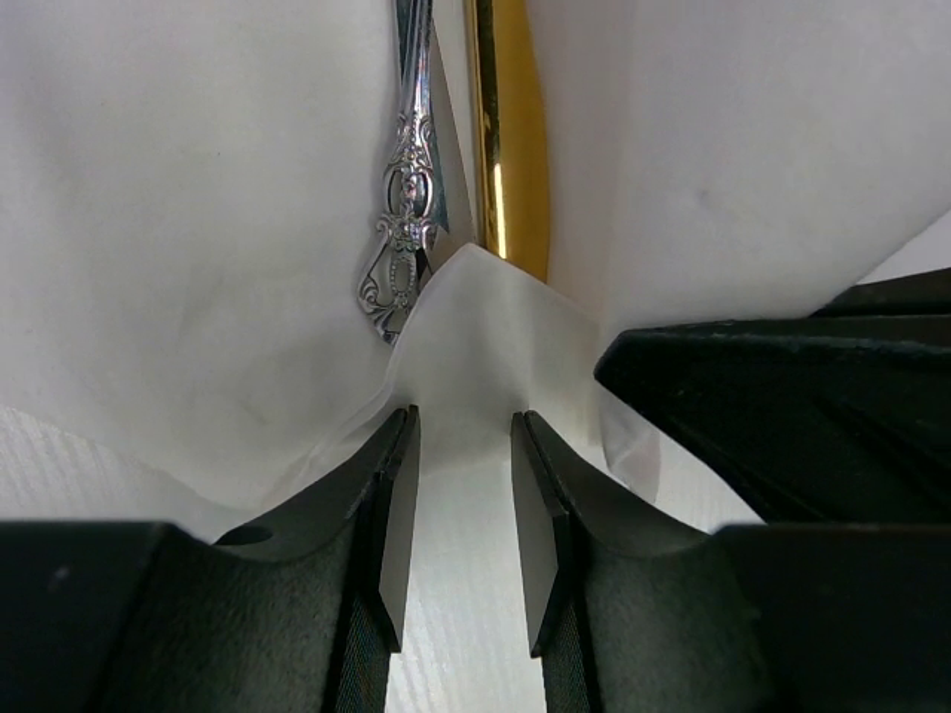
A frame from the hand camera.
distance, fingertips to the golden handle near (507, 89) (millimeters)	83
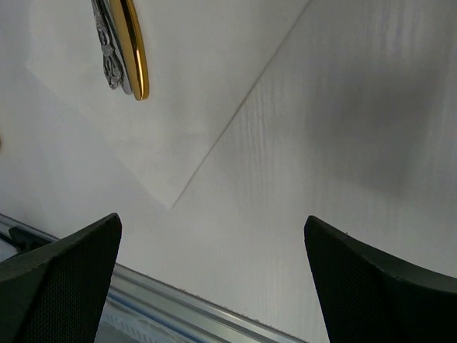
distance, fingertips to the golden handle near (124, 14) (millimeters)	153
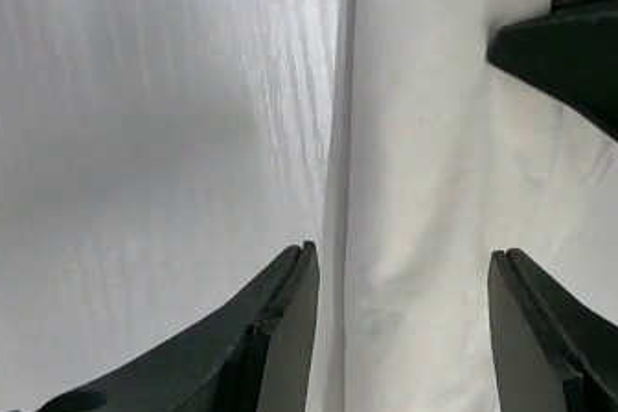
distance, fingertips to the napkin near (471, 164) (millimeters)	71
